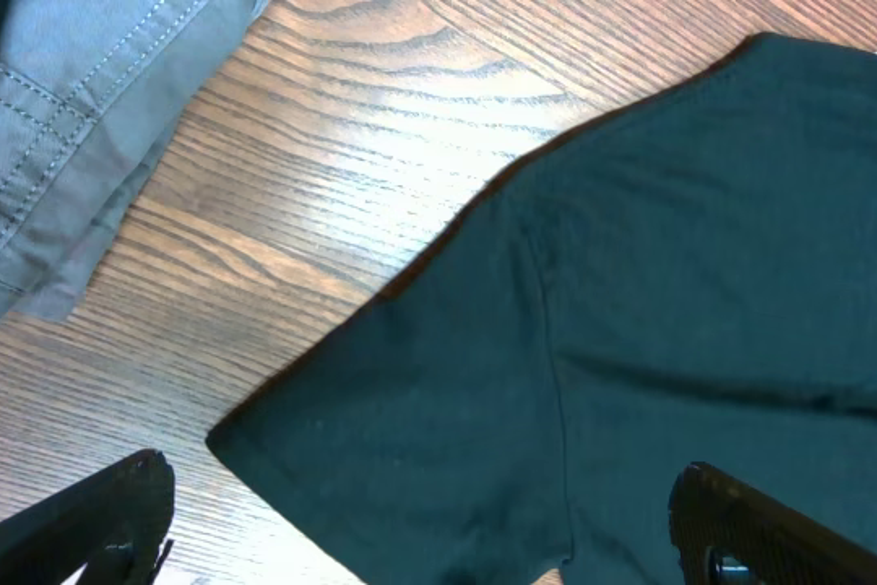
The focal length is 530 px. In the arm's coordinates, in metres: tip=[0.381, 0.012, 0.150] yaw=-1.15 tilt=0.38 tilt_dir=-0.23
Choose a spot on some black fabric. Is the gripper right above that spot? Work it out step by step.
Black fabric: pixel (668, 314)
Spot straight below the gripper: (344, 314)
Gap right in the image ≈ 0.175 m
Gap up in the image ≈ -0.006 m
Image right, in the arm's axes = (cos(yaw), sin(yaw)) = (cos(-1.15), sin(-1.15)) = (0.408, -0.913)
Image up, in the arm's axes = (-sin(yaw), cos(yaw)) = (0.913, 0.408)
Move = gap right × image right + gap up × image up = 0.175 × (0.408, -0.913) + (-0.006) × (0.913, 0.408) = (0.066, -0.162) m
New position = tip + move = (0.381, 0.012) + (0.066, -0.162) = (0.447, -0.150) m
Distance to move = √(0.066² + (-0.162)²) = 0.175 m
Lined up (within 0.02 m)? 0.175 ≥ 0.02, so no
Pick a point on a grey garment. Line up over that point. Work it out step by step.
Grey garment: pixel (31, 155)
Spot straight below the gripper: (344, 314)
Gap right in the image ≈ -0.099 m
Gap up in the image ≈ 0.064 m
Image right, in the arm's axes = (cos(yaw), sin(yaw)) = (cos(-1.15), sin(-1.15)) = (0.408, -0.913)
Image up, in the arm's axes = (-sin(yaw), cos(yaw)) = (0.913, 0.408)
Move = gap right × image right + gap up × image up = -0.099 × (0.408, -0.913) + 0.064 × (0.913, 0.408) = (0.018, 0.116) m
New position = tip + move = (0.381, 0.012) + (0.018, 0.116) = (0.399, 0.128) m
Distance to move = √(0.018² + 0.116²) = 0.117 m
Lined up before the move (within 0.02 m)? 0.117 ≥ 0.02, so no
